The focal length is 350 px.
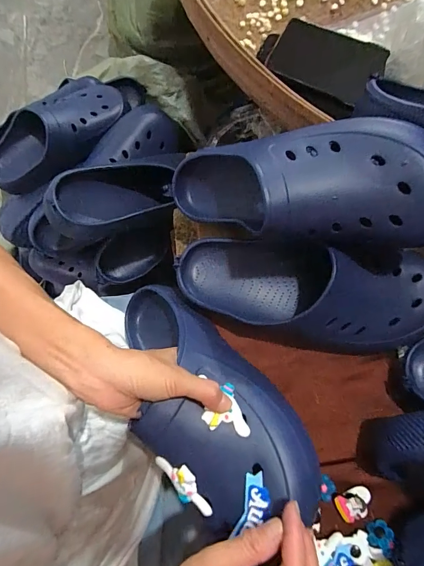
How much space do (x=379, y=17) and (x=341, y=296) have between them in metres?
0.423

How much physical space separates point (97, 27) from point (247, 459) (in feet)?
5.798

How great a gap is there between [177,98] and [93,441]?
83.4 cm

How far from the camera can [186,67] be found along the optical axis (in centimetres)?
113.1

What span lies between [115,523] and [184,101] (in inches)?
35.67

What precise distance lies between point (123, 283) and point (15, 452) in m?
0.427

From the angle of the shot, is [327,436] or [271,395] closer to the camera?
[271,395]

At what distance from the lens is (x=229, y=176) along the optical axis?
0.387m

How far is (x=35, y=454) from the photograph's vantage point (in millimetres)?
243

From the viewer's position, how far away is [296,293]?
409 millimetres

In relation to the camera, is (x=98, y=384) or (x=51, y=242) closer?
(x=98, y=384)

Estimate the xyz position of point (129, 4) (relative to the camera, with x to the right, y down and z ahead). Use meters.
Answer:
(-0.261, -0.887, 1.097)

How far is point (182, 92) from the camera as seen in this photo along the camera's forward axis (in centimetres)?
93.1

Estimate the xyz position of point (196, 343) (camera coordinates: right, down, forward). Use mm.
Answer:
(-15, 61, 361)

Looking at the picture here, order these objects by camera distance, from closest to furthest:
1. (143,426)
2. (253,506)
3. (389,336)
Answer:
(253,506) < (143,426) < (389,336)

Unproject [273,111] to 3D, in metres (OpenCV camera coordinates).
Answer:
(0.071, -0.195, 0.390)

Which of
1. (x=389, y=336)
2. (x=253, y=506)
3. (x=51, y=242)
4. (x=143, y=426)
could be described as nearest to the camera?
(x=253, y=506)

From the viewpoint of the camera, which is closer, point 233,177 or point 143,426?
point 143,426

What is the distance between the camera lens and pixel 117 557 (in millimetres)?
429

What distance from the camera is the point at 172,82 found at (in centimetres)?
91.2

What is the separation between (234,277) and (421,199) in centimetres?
20.6

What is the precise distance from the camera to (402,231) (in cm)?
29.6

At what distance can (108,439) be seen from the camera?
39.7 cm
